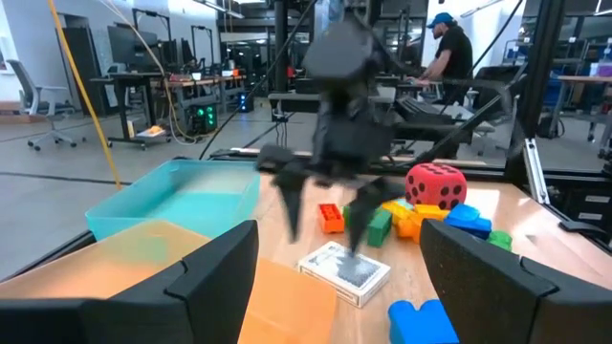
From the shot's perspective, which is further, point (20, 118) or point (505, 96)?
point (20, 118)

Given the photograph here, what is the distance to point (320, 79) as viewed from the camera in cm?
31.5

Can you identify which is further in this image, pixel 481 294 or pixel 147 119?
pixel 147 119

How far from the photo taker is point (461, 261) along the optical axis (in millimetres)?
82

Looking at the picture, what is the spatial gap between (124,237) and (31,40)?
5.319m

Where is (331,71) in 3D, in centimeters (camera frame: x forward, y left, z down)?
(31.1, -2.3, -10.4)

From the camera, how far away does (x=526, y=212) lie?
0.561m

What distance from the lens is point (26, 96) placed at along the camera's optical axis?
155.48 inches

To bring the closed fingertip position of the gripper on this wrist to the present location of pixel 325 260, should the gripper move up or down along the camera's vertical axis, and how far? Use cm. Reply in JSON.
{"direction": "down", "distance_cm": 9.0}

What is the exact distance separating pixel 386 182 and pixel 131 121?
14.824 feet

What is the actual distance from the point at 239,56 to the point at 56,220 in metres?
3.617

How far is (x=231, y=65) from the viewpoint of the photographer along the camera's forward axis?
4.985 meters

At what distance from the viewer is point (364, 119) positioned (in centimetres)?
32.8

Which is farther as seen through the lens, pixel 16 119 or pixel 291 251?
pixel 16 119

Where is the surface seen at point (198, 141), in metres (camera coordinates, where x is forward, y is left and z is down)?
(4.207, 1.498, -0.454)

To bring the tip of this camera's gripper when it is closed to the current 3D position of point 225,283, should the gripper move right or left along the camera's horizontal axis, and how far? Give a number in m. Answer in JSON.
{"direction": "left", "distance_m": 0.031}

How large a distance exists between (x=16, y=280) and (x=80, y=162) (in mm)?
3932

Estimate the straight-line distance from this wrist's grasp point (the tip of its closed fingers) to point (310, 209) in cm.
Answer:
45.7

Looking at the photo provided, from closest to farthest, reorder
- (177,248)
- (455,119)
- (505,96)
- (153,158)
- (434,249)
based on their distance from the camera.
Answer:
(434,249), (177,248), (505,96), (455,119), (153,158)

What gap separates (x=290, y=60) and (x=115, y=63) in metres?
3.553

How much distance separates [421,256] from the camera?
16.85 inches

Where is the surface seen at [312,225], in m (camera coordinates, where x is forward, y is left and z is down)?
(0.510, -0.006, 0.082)

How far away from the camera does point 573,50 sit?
4.184m

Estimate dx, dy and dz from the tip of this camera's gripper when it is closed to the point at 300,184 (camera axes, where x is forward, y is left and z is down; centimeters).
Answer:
(23.7, 1.9, -0.8)

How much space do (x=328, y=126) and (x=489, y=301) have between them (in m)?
0.286

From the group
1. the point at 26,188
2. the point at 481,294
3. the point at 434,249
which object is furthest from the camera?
the point at 26,188

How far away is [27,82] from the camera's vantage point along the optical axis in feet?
12.771
